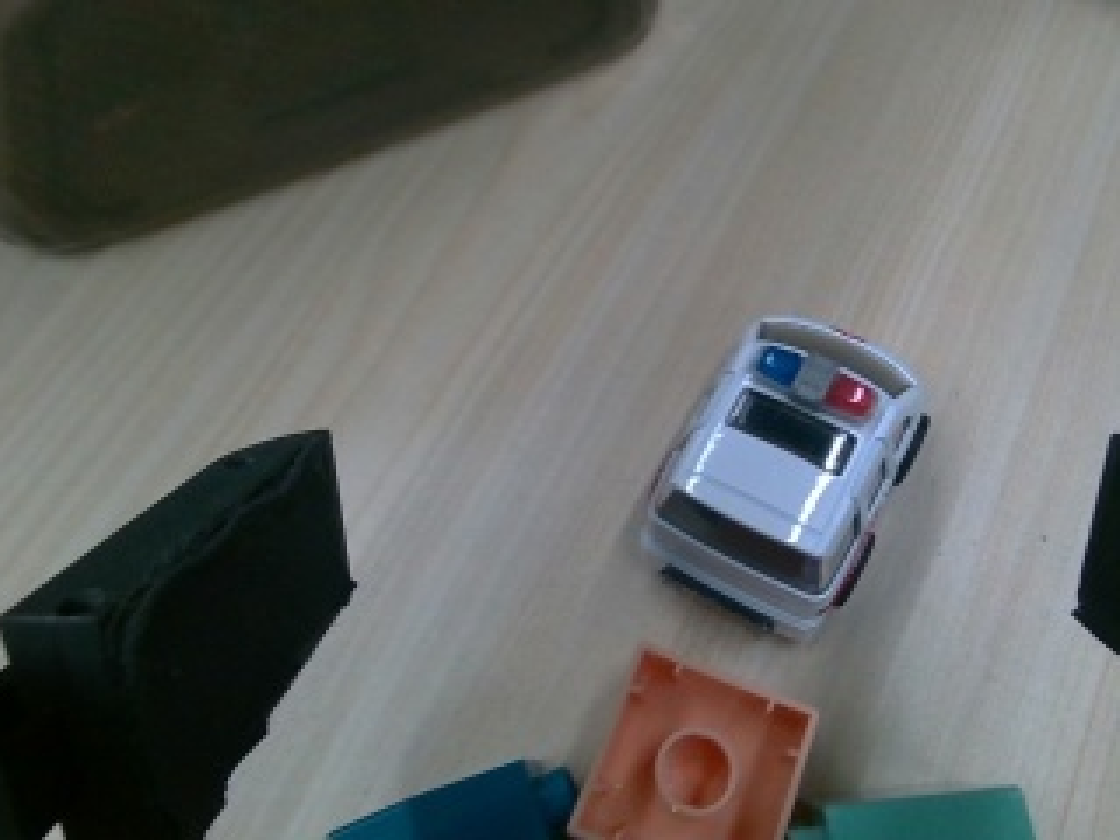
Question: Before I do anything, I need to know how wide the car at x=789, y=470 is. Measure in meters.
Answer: To fit around the car at x=789, y=470, the fingers should spread 0.038 meters.

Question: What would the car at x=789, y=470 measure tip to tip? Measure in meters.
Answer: A ruler laid along the car at x=789, y=470 would read about 0.055 meters.

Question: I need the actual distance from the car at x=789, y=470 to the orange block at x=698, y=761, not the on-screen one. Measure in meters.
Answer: As the crow flies, the car at x=789, y=470 to the orange block at x=698, y=761 is 0.051 meters.

